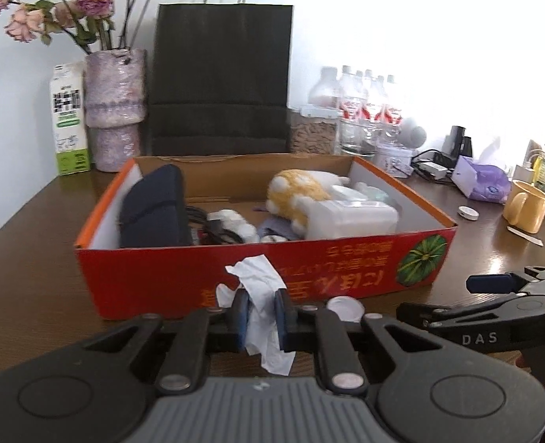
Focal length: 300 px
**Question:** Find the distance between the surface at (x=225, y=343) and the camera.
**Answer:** Somewhere near 92mm.

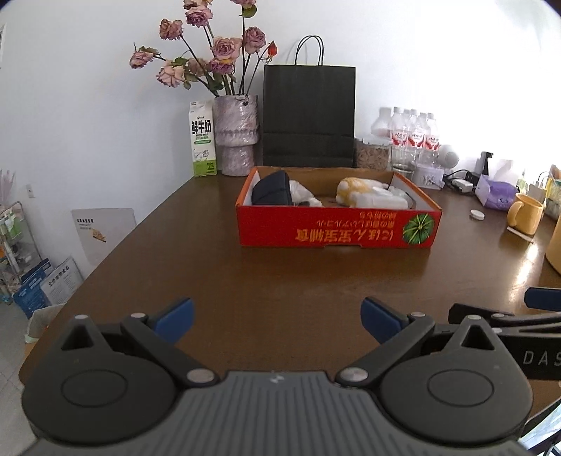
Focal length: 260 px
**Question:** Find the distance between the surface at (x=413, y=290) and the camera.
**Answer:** Somewhere near 312mm.

